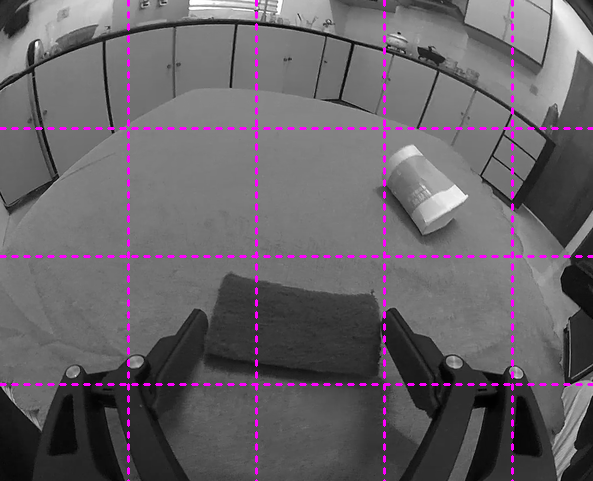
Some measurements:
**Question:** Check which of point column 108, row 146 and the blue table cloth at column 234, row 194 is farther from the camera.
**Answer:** Point column 108, row 146

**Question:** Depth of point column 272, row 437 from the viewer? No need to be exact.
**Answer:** About 8 centimetres

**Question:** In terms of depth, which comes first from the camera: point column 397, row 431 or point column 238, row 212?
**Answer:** Point column 397, row 431

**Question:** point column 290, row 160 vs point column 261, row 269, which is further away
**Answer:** Point column 290, row 160

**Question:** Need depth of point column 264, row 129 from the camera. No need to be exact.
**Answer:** About 29 centimetres

